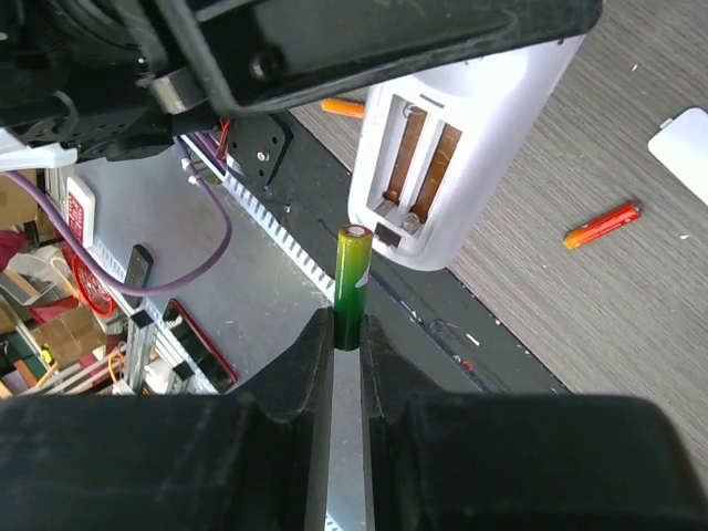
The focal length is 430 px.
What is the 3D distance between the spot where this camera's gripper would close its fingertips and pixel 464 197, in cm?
5.7

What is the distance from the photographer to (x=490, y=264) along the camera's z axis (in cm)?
31.2

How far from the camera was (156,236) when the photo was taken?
1.947 ft

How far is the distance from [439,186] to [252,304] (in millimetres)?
426

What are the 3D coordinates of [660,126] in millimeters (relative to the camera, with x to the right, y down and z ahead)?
(157, -71, 220)

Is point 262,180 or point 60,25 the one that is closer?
point 60,25

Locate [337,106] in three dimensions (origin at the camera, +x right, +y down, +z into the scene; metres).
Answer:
(-0.013, -0.119, 0.324)

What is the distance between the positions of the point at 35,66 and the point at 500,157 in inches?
7.13

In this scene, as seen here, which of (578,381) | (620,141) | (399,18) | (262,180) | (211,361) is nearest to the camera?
(399,18)

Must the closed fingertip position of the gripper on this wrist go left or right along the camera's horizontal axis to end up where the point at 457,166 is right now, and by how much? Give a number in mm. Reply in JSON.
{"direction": "right", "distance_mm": 29}

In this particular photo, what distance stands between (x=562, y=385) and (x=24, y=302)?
3436 millimetres

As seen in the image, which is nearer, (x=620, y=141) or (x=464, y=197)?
(x=464, y=197)

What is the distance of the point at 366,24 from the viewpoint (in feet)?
0.29

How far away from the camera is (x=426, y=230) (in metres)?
0.14

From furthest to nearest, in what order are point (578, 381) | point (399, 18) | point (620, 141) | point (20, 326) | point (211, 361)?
point (20, 326) → point (211, 361) → point (578, 381) → point (620, 141) → point (399, 18)

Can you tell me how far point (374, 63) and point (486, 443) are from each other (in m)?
0.08

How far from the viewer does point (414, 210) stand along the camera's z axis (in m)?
0.14

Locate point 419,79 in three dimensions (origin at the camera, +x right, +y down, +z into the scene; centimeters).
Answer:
(1.5, -4.3, 10.0)

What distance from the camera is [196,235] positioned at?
1.745 feet

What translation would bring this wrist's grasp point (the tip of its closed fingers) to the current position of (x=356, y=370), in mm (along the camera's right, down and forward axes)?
(4, 91, 303)

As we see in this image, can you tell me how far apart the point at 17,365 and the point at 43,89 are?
3588mm

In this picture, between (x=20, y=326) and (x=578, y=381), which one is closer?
(x=578, y=381)

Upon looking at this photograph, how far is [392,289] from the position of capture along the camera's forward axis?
37.7 cm

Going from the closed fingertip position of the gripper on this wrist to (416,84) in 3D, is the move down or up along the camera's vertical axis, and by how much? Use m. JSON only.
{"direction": "up", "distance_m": 0.061}

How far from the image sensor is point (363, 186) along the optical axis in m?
0.14

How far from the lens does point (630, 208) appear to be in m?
0.24

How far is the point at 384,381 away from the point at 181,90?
0.09m
